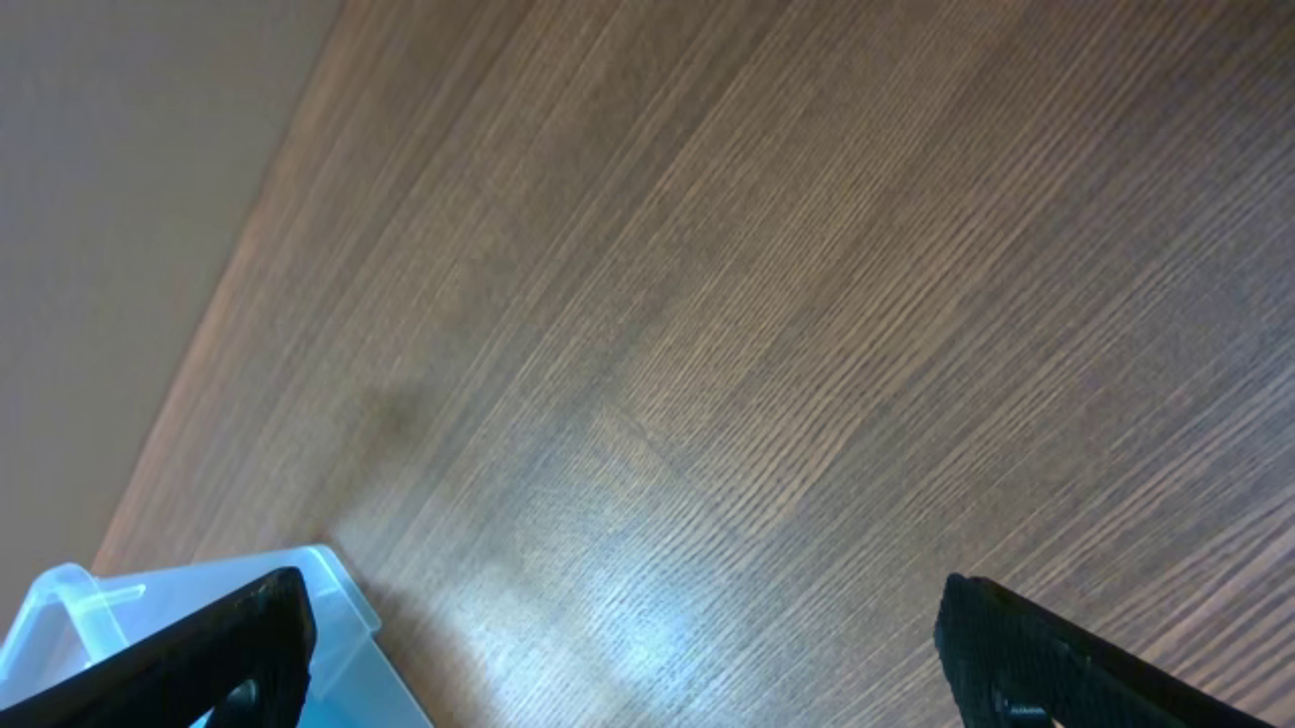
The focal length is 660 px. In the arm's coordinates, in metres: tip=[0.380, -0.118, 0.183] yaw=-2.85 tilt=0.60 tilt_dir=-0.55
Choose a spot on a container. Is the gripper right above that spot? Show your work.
Container: at (88, 615)
Going straight down, the gripper lands at: (840, 451)
Gap right in the image ≈ -0.297 m
Gap up in the image ≈ -0.076 m
Image right, in the arm's axes = (cos(yaw), sin(yaw)) = (cos(-2.85), sin(-2.85)) = (-0.958, -0.287)
Image up, in the arm's axes = (-sin(yaw), cos(yaw)) = (0.287, -0.958)
Move = gap right · image right + gap up · image up = -0.297 · (-0.958, -0.287) + (-0.076) · (0.287, -0.958) = (0.263, 0.158) m
New position = tip + move = (0.380, -0.118) + (0.263, 0.158) = (0.643, 0.040) m
Distance to move = √(0.263² + 0.158²) = 0.307 m
Lined up (within 0.02 m)? 0.307 ≥ 0.02, so no
